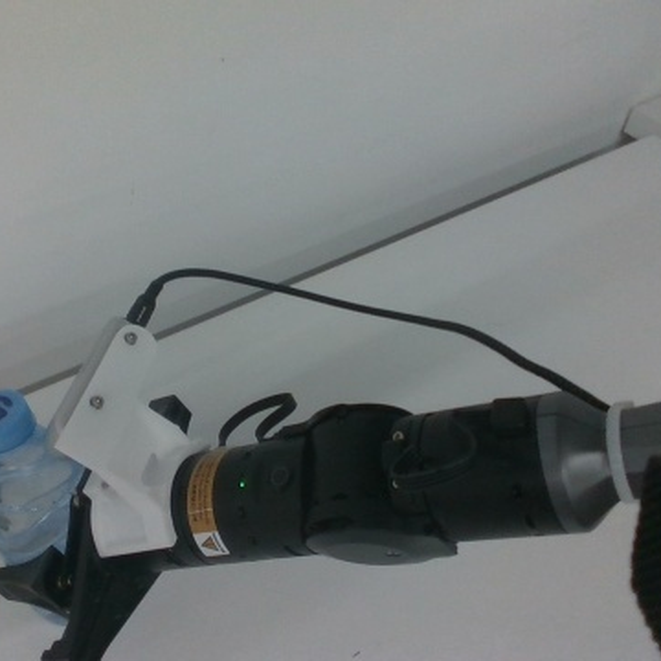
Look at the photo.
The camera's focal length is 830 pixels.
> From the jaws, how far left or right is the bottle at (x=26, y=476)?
Left by 13.2 cm.
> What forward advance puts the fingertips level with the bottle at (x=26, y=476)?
27.1 cm.
